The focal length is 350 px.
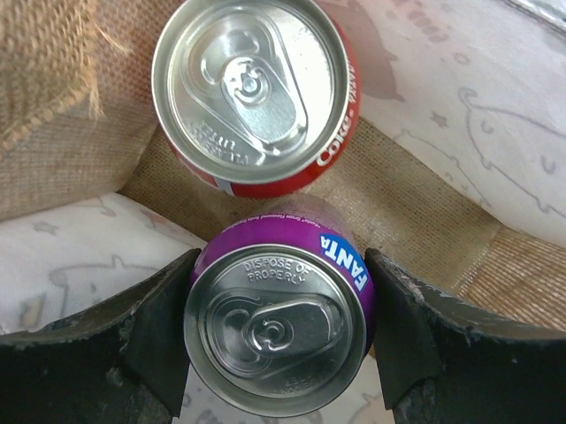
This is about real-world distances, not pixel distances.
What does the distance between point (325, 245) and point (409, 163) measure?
0.427ft

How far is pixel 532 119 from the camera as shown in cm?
10.9

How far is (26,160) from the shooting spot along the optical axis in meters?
0.091

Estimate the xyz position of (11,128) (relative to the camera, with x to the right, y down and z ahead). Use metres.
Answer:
(-0.062, -0.019, 0.077)

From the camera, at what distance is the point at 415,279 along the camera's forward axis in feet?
0.354

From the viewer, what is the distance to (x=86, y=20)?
7.5cm

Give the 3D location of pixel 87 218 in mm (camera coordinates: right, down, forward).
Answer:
(-83, 3, 141)

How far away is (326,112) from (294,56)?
0.017 m

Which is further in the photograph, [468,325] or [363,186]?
[363,186]

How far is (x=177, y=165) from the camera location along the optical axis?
0.210 meters

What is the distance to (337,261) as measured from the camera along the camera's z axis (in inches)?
3.80

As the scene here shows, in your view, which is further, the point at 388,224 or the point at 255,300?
the point at 388,224

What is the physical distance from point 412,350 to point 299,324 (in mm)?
30

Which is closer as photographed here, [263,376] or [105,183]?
[263,376]

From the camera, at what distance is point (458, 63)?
11.1 centimetres

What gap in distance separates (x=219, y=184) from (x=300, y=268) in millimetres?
35

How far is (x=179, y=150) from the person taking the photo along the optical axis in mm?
96

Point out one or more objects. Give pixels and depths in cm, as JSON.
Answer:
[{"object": "red Coke can", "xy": [252, 88], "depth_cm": 9.2}, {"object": "purple Fanta can", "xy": [279, 340], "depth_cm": 9.5}]
